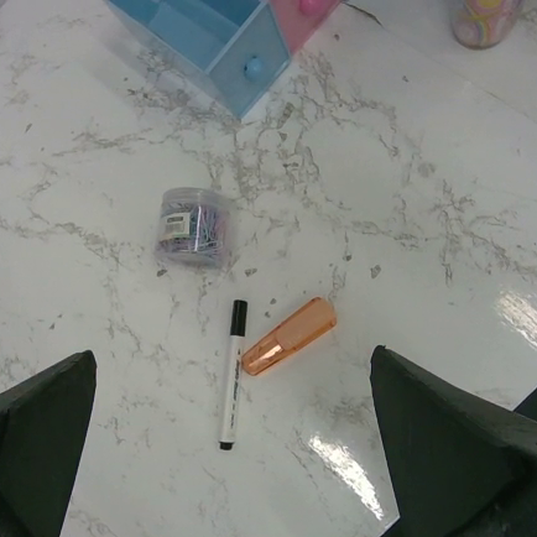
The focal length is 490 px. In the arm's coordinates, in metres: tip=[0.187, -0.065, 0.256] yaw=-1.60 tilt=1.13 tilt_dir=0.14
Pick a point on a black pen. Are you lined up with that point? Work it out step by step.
Black pen: pixel (229, 391)
Where the gripper would land, going straight down: (342, 389)
Error right in the picture ≈ -0.089 m
Error up in the picture ≈ 0.000 m
Picture right, in the arm's axes = (cos(yaw), sin(yaw)) = (cos(-1.60), sin(-1.60)) = (-0.029, -1.000)
Picture up, in the arm's axes = (-sin(yaw), cos(yaw)) = (1.000, -0.029)
Move = error right × picture right + error up × picture up = -0.089 × (-0.029, -1.000) + 0.000 × (1.000, -0.029) = (0.003, 0.089) m
Goal = tip + move = (0.187, -0.065) + (0.003, 0.089) = (0.190, 0.024) m
Length of the move = √(0.003² + 0.089²) = 0.089 m
Lined up (within 0.02 m)? 0.089 ≥ 0.02, so no
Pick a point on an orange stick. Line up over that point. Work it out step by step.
Orange stick: pixel (290, 338)
Where the gripper would land, going straight down: (342, 389)
Error right in the picture ≈ -0.036 m
Error up in the picture ≈ 0.041 m
Picture right, in the arm's axes = (cos(yaw), sin(yaw)) = (cos(-1.60), sin(-1.60)) = (-0.029, -1.000)
Picture up, in the arm's axes = (-sin(yaw), cos(yaw)) = (1.000, -0.029)
Move = error right × picture right + error up × picture up = -0.036 × (-0.029, -1.000) + 0.041 × (1.000, -0.029) = (0.042, 0.035) m
Goal = tip + move = (0.187, -0.065) + (0.042, 0.035) = (0.229, -0.030) m
Length of the move = √(0.042² + 0.035²) = 0.055 m
Lined up before moving (within 0.02 m)? 0.055 ≥ 0.02, so no
